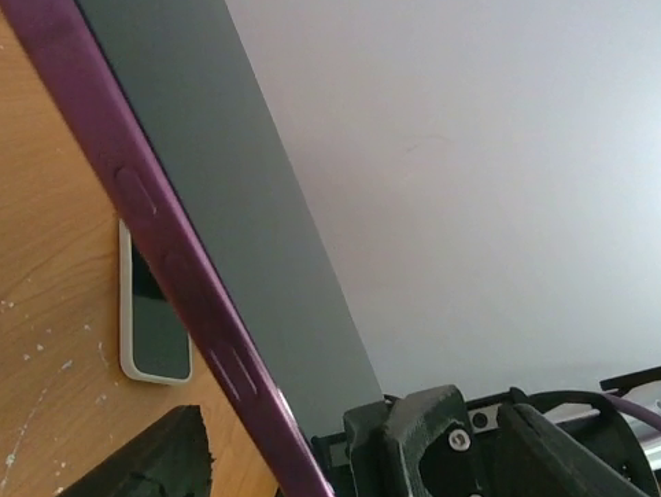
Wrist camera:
If you measured straight from the spot at pixel (55, 282) to the purple case @ (178, 271) with a ruler, what would you get (cm)? Roughly is fine. Answer in a sentence.
The distance separating the spot at pixel (55, 282) and the purple case @ (178, 271) is roughly 37 cm.
Which is closer: the spot at pixel (55, 282), the purple case @ (178, 271)? Answer in a sentence.
Of the two, the spot at pixel (55, 282) and the purple case @ (178, 271), the one nearest the camera is the purple case @ (178, 271).
Depth to the spot at pixel (21, 247), please. (Unit: cm) Roughly is fine. Answer in a sentence.
The camera sees the spot at pixel (21, 247) at a depth of 37 cm.
what depth is the spot at pixel (157, 387) at
(Unit: cm) Roughly is fine. Answer in a sentence.
The spot at pixel (157, 387) appears at a camera distance of 45 cm.
What is the depth value of the spot at pixel (531, 217) (cm)? Roughly is fine. Answer in a sentence.
The depth of the spot at pixel (531, 217) is 78 cm.
